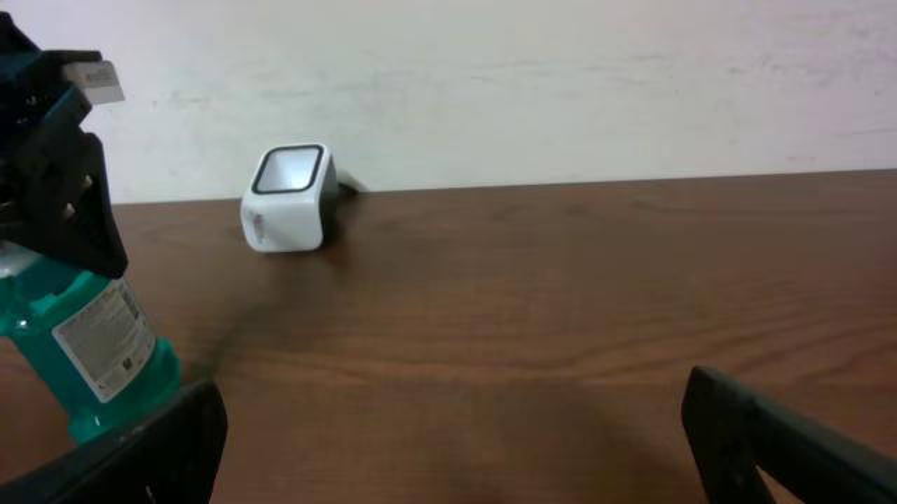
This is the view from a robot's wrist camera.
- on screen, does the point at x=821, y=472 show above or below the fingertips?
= below
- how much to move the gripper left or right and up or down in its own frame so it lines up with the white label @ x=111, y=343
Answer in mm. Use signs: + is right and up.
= [-194, -87]
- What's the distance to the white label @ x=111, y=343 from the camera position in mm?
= 262
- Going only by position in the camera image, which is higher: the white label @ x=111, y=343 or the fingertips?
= the white label @ x=111, y=343
